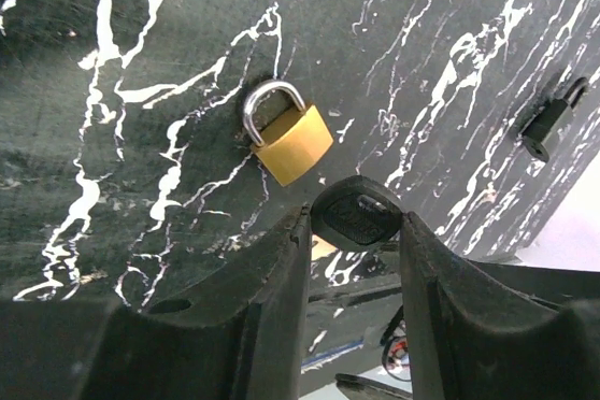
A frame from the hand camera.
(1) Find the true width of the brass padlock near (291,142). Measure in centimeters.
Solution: 3.5 cm
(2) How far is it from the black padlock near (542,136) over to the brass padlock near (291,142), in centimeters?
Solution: 29.8 cm
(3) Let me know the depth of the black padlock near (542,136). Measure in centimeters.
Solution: 44.0 cm
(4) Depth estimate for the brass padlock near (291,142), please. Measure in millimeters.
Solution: 224 mm
